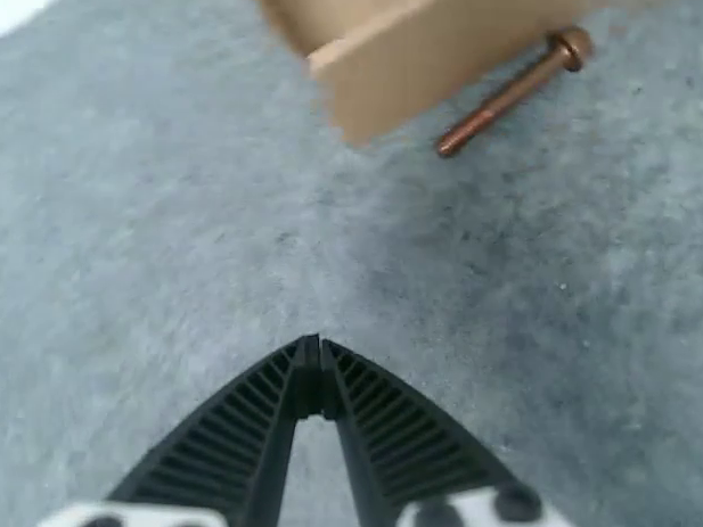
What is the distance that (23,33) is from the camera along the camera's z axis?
1.085 feet

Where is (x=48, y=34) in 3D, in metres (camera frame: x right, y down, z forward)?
(-0.191, -0.144, 0.323)

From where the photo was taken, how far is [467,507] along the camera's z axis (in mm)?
73

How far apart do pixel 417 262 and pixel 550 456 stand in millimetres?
92

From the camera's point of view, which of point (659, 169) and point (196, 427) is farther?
point (659, 169)

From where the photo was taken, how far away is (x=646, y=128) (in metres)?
0.214

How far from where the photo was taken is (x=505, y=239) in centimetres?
21.8

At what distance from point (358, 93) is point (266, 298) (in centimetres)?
10.1

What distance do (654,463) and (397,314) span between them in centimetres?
10.9

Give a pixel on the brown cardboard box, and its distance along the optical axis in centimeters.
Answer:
(444, 48), 20.6 centimeters

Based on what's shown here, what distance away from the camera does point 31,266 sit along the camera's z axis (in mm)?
280

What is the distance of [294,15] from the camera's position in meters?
0.271

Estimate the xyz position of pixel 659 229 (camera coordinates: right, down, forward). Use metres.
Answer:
(0.121, -0.013, 0.204)

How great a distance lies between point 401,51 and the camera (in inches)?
7.70

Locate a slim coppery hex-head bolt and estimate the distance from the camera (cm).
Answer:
(513, 91), 22.2 cm

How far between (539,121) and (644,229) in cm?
6.3

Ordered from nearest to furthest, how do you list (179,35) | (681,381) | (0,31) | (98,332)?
1. (681,381)
2. (98,332)
3. (179,35)
4. (0,31)

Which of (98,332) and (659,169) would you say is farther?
(98,332)

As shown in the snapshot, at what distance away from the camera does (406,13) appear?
0.179m
